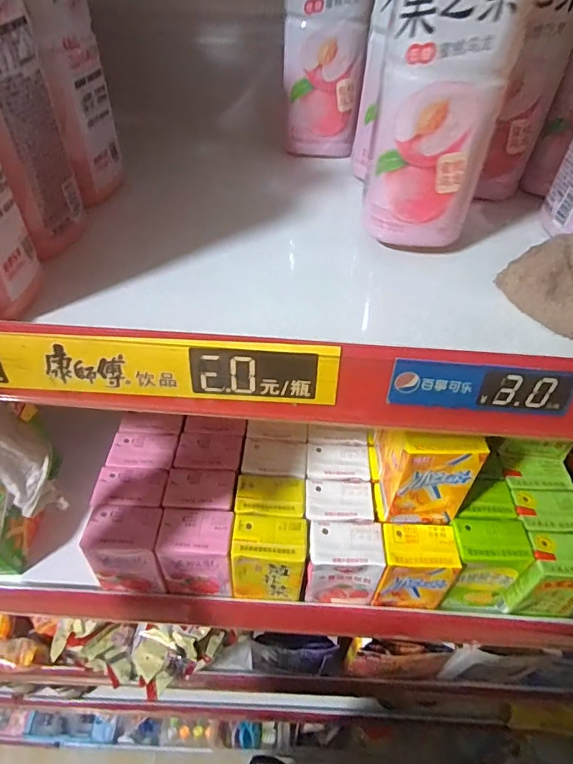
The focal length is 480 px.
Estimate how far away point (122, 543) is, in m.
0.43
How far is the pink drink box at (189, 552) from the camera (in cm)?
45.3
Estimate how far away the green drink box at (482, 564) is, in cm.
45.9
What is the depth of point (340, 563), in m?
0.43
